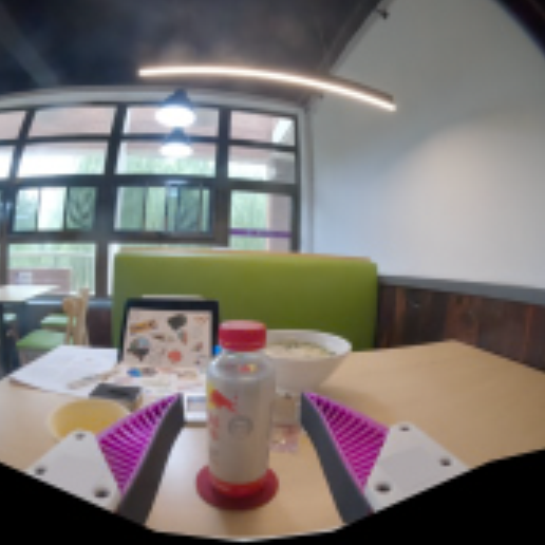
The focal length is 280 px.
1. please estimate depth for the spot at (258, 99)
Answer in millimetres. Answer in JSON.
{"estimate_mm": 2893}
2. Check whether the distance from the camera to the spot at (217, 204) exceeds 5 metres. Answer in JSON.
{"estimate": false}
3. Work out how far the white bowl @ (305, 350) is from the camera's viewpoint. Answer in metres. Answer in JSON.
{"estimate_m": 0.532}
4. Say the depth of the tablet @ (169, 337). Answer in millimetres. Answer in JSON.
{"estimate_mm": 617}
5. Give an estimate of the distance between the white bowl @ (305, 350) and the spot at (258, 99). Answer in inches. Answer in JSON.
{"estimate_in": 129.0}
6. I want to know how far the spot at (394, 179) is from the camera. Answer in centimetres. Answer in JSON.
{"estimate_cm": 147.1}
